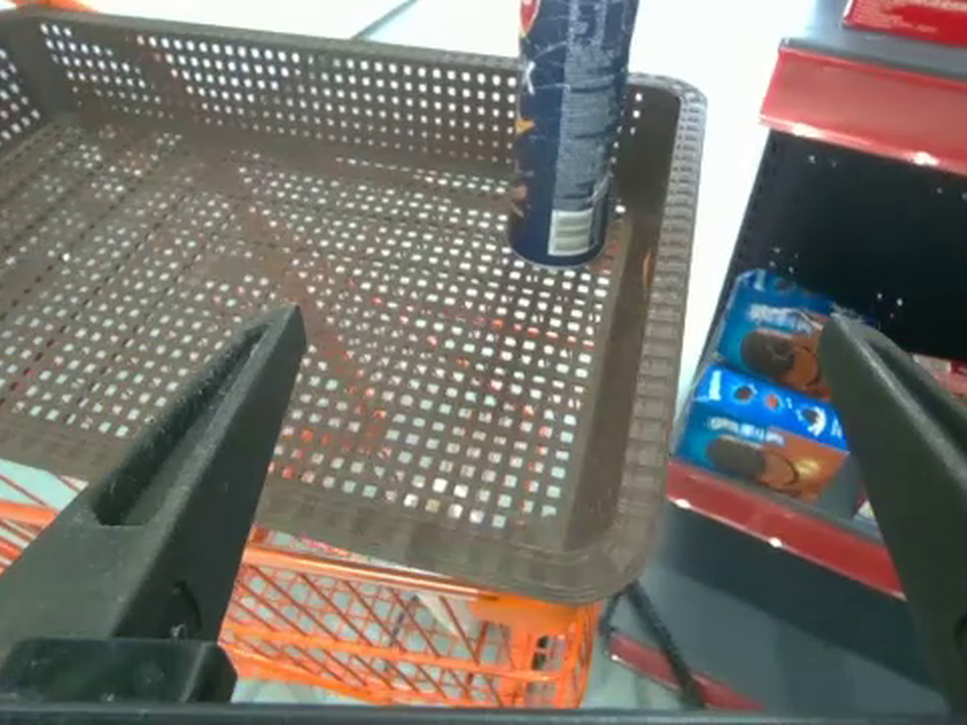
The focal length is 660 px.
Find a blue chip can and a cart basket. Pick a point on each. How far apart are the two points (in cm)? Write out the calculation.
Blue chip can: at (571, 141), depth ≈ 34.4 cm
Cart basket: at (105, 262), depth ≈ 42.8 cm
Offset in the image plane ≈ 30.0 cm
Depth offset = 42.8 − 34.4 = 8.4 cm
Total distance = √(offset in the image plane² + depth offset²) = √(30.0² + 8.4²) = 31.2 cm
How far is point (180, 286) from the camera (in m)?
0.415
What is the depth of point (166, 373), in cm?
37.1
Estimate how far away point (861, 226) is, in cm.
65.5
